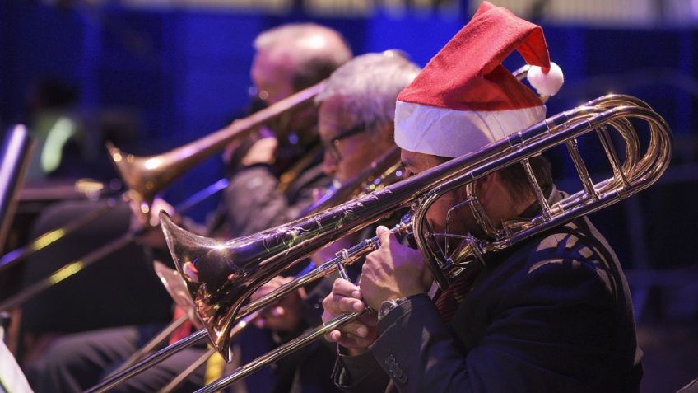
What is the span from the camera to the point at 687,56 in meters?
13.3

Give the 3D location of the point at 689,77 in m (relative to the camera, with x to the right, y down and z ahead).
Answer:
(2.68, -0.93, 13.12)

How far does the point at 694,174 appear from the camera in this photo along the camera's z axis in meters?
9.35

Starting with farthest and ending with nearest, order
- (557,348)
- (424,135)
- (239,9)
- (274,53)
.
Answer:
(239,9) > (274,53) > (424,135) > (557,348)

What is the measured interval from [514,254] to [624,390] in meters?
0.32

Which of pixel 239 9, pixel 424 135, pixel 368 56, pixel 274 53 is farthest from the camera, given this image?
pixel 239 9

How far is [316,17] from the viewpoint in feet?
44.6

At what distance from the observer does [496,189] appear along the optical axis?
10.6ft

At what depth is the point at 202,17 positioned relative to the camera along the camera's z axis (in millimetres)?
13781

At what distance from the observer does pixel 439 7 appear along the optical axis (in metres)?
12.8

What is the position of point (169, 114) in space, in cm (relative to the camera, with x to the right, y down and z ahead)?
(-151, -69, 1405)

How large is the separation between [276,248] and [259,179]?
2995 mm

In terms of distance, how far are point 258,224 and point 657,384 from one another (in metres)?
1.75

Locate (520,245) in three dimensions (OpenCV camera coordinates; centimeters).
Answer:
(33, 9, 318)

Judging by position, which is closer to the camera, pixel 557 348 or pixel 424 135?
pixel 557 348

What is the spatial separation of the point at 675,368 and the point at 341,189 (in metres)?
2.86

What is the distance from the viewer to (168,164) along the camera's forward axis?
6.77 metres

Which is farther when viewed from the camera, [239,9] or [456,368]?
[239,9]

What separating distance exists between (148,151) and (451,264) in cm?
924

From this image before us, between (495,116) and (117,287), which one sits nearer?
(495,116)

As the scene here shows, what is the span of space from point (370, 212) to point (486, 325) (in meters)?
0.32

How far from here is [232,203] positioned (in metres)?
6.28

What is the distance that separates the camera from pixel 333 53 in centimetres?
662
